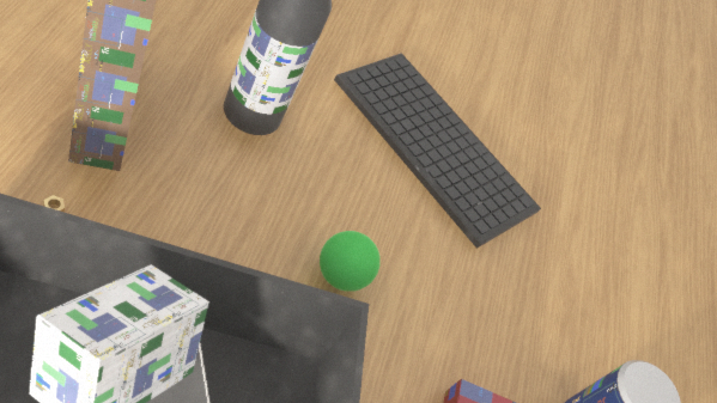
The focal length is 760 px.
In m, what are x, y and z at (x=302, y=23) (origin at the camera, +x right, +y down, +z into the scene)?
(-0.059, -0.186, 0.801)

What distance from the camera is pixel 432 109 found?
3.485ft

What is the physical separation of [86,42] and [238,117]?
0.262 meters

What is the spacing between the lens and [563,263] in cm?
100.5

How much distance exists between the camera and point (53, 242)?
660mm

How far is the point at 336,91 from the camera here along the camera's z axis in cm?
103.7

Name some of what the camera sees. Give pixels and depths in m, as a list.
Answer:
- box (115, 42): 0.682 m
- ball (350, 261): 0.799 m

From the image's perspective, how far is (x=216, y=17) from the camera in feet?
3.390

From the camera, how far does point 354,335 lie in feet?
2.260

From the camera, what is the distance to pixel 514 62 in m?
1.231

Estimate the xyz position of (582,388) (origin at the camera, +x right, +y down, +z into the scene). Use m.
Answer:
(0.259, 0.217, 0.895)

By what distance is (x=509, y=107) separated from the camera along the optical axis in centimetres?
115.9
